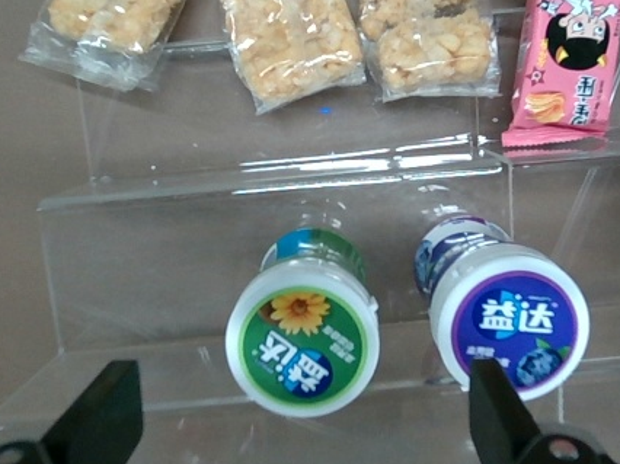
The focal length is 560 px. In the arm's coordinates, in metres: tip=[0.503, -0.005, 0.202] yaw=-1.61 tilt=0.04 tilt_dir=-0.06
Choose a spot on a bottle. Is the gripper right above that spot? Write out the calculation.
Bottle: at (306, 335)
Where the gripper would land: (318, 314)
Gap right in the picture ≈ -0.005 m
Gap up in the picture ≈ -0.007 m
Picture right, in the arm's axes = (cos(yaw), sin(yaw)) = (cos(-1.61), sin(-1.61)) = (-0.039, -0.999)
Picture up, in the arm's axes = (-sin(yaw), cos(yaw)) = (0.999, -0.039)
Move = gap right × picture right + gap up × picture up = -0.005 × (-0.039, -0.999) + (-0.007) × (0.999, -0.039) = (-0.007, 0.005) m
New position = tip + move = (0.503, -0.005) + (-0.007, 0.005) = (0.496, 0.000) m
Distance to move = √((-0.007)² + 0.005²) = 0.009 m
Lined up (within 0.02 m)? 0.009 < 0.02, so yes
